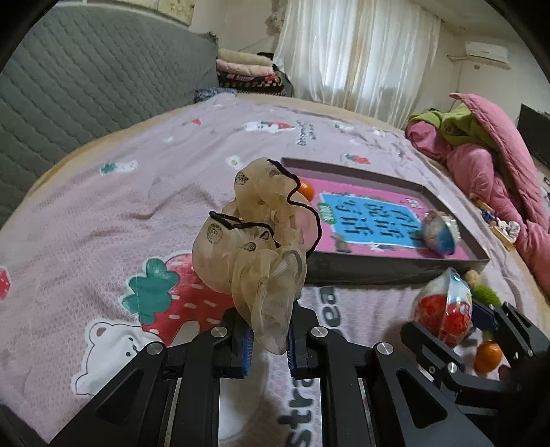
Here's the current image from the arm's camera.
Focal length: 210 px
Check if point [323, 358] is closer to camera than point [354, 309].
yes
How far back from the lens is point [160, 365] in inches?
2.2in
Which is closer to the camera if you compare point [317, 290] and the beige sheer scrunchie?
the beige sheer scrunchie
